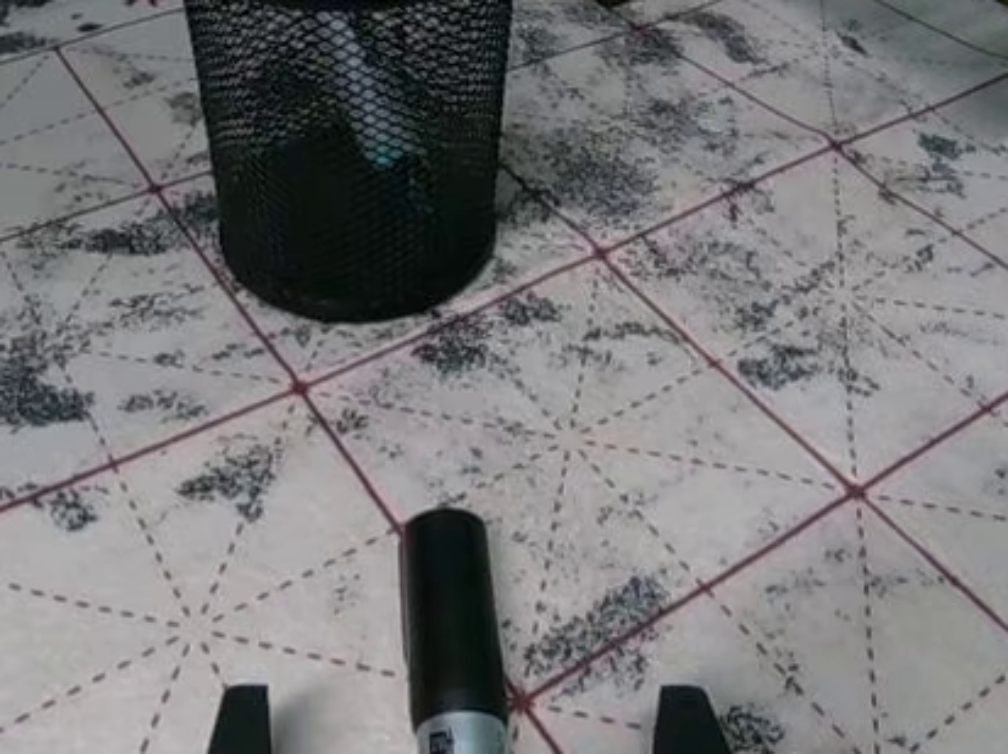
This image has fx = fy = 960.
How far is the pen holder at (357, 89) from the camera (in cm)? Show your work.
Physical span ≈ 7.5 cm
Edge pixels: (202, 106), (506, 45)
Span in the image = √((506 − 202)² + (106 − 45)²) = 310 px
Depth = focal length × physical span ÷ span in the image = 960 × 7.5 ÷ 310 = 23.2 cm
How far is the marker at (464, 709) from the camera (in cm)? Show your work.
Physical span ≈ 1.8 cm
Edge pixels: (410, 714), (505, 706)
Span in the image = √((505 − 410)² + (714 − 706)²) = 95 px
Depth = focal length × physical span ÷ span in the image = 960 × 1.8 ÷ 95 = 18.2 cm
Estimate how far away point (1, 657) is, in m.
0.20
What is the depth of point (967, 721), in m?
0.20
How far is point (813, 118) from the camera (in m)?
0.33
